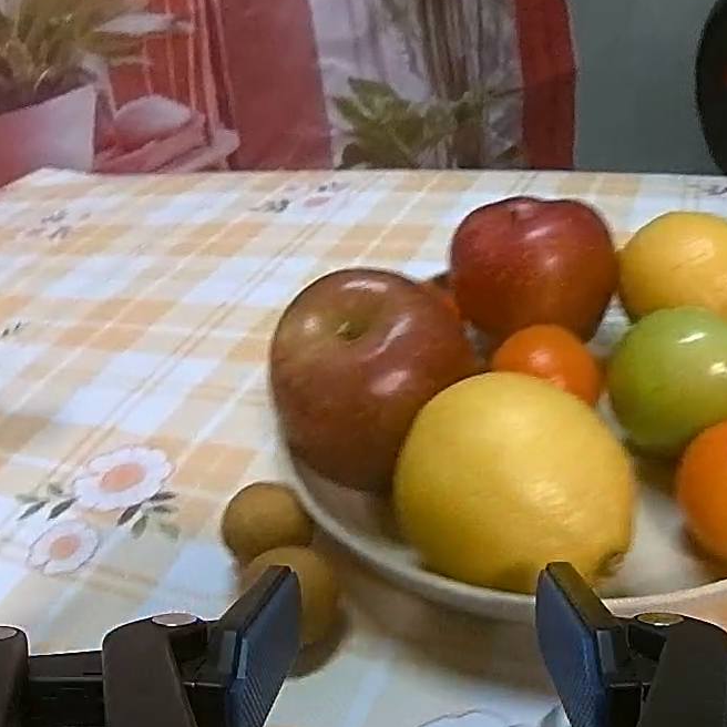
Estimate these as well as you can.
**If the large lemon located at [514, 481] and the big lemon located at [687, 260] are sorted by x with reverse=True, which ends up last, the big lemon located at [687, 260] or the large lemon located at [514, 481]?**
the large lemon

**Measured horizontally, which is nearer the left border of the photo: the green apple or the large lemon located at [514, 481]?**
the large lemon

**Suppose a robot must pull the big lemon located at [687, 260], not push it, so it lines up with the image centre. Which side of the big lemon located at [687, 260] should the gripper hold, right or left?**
left

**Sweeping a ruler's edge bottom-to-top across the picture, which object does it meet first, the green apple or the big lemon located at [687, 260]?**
the green apple

